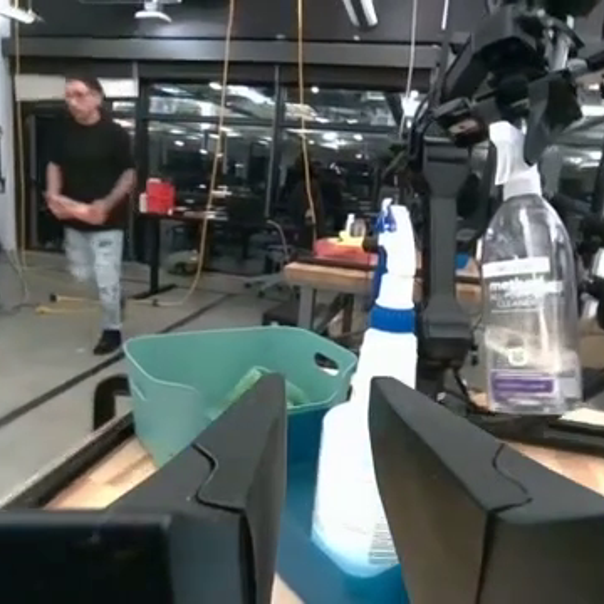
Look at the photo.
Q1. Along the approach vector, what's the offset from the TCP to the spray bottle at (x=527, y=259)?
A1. 365 mm

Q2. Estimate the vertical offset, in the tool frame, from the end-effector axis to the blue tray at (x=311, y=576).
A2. down: 291 mm

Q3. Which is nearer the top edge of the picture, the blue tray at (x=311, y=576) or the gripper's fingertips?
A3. the gripper's fingertips

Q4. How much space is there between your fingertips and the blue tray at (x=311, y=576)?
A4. 373 mm

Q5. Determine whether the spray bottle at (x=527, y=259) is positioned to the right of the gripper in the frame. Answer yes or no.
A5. yes

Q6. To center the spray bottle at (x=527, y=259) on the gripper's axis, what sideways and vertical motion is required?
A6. right: 203 mm, down: 67 mm

